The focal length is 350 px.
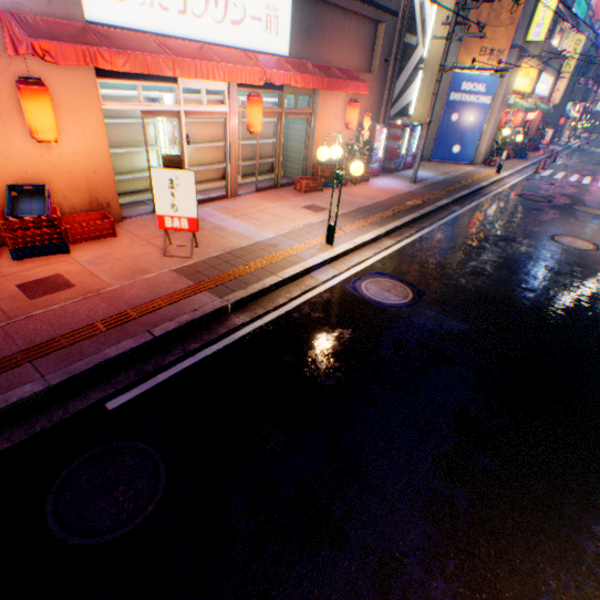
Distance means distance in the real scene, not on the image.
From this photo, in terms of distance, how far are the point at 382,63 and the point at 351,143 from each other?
13.4 ft

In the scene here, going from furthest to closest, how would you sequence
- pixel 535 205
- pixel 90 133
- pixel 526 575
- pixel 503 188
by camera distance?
pixel 503 188 → pixel 535 205 → pixel 90 133 → pixel 526 575

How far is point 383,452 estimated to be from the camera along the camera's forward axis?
13.1 feet

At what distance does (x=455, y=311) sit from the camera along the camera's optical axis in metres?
6.90

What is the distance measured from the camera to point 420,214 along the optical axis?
1173cm

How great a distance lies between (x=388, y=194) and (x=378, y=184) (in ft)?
5.11

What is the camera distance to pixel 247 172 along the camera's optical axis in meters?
13.8

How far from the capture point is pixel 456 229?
1137 centimetres

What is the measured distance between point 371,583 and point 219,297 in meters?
4.55

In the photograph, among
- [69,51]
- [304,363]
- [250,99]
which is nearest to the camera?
[304,363]

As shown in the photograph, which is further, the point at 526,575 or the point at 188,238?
the point at 188,238

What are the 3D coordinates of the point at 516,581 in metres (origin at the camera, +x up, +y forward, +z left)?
(-2.45, 2.98, -1.88)

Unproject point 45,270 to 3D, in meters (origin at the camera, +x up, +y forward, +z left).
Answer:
(0.52, 6.42, 4.60)

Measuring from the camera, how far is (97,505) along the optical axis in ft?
10.5

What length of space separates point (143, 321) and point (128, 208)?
5.59m

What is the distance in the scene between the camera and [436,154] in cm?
2098

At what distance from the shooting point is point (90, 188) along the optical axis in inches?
311

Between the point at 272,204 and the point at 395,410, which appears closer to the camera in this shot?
the point at 395,410

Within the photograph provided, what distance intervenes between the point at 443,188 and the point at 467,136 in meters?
7.72

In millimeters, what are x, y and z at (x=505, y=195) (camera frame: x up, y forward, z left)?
(4747, 16403, -9357)

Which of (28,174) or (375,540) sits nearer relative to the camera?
(375,540)

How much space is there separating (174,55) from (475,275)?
818 cm

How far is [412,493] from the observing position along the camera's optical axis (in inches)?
142
